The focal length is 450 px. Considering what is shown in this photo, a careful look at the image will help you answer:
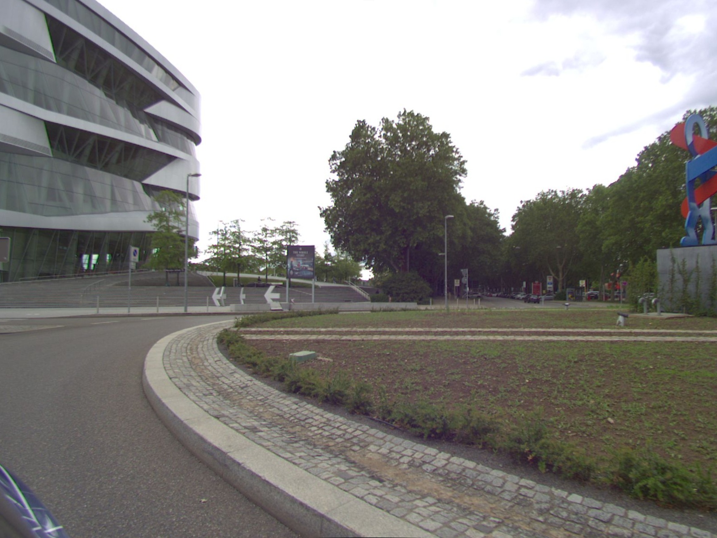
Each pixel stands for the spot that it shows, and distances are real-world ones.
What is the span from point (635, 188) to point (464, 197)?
20.4 meters

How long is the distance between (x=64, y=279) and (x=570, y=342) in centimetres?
7682

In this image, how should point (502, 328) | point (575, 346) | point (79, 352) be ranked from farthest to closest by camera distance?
1. point (502, 328)
2. point (79, 352)
3. point (575, 346)

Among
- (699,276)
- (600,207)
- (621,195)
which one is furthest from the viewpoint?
(600,207)

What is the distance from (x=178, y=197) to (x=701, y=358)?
208ft

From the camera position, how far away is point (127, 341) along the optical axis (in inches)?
444

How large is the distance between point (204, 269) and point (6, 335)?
59780 millimetres

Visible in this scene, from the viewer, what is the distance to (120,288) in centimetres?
5487

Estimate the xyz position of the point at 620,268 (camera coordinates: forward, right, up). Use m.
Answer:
(67.87, 40.55, 0.08)

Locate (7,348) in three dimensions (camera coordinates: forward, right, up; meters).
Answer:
(10.56, -8.07, -1.77)

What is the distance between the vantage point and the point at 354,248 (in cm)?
5216

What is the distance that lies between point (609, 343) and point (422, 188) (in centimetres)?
4169

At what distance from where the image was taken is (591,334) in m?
9.50

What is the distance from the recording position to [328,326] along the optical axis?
12.9 m

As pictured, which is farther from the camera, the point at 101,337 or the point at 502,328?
the point at 101,337

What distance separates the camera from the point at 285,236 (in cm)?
7213

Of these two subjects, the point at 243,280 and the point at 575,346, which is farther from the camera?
the point at 243,280

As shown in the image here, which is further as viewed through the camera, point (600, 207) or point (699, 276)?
point (600, 207)

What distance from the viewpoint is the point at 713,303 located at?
14.6m

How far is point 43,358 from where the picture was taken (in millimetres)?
8621

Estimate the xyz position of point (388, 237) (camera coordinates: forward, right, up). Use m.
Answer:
(51.59, 3.54, 3.55)

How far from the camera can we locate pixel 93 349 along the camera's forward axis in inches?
394

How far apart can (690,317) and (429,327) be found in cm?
849
